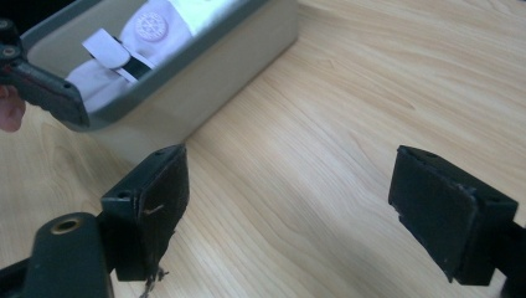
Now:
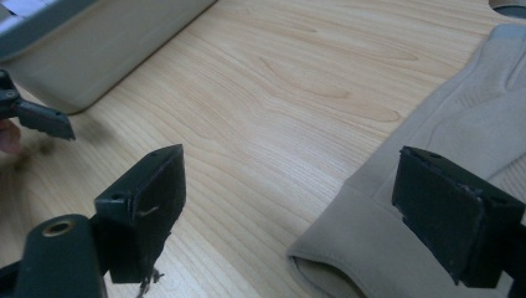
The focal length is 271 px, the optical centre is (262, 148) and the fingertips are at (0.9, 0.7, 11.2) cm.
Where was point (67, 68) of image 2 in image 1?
[150, 131]
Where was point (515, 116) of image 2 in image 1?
out of view
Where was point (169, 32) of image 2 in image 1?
[244, 81]
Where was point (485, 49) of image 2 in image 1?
out of view
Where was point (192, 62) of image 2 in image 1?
[272, 123]
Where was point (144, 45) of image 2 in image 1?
[221, 96]
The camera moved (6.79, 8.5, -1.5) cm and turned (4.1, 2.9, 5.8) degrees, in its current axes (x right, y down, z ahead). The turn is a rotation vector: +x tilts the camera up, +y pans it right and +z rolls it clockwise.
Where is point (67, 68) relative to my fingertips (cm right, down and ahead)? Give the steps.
Match in image 1: (150, 131)
Lens distortion: small
Without the rotation = (150, 131) rotated by (-4.1, -2.9, -5.8) degrees = (133, 163)
Shift in y = 163 − 68 = 95 px
Pixels from centre = 163 − 148 = 15 px
Depth = (focal length × move down − pixels from centre × move ahead) ÷ shift = (271 × 8.5 − 15 × (-1.5)) ÷ 95 = (2303.5 − (-22.5)) ÷ 95 = 2326 ÷ 95 = 24.5 cm
Right of the camera ≈ -17.9 cm
Down from the camera ≈ -7.3 cm
Offset = (right, down, depth) − fingertips = (-17.9, -7.3, 24.5) − (0.9, 0.7, 11.2) = (-18.8, -8.0, 13.3) cm
If I closed now, would that point be between the fingertips? no
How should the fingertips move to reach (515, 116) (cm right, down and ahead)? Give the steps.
Match in image 1: out of view, so can't triangulate
Estimated depth ≈ 15.5 cm
Right of the camera = (x − centre x) × depth ÷ focal length = (515 − 262) × 15.5 ÷ 271 = 14.5 cm
Down from the camera = (y − centre y) × depth ÷ focal length = (116 − 148) × 15.5 ÷ 271 = -1.8 cm
Offset = (right, down, depth) − fingertips = (14.5, -1.8, 15.5) − (0.9, 0.7, 11.2) = (13.6, -2.5, 4.3) cm
If I closed now, would that point be between the fingertips? no
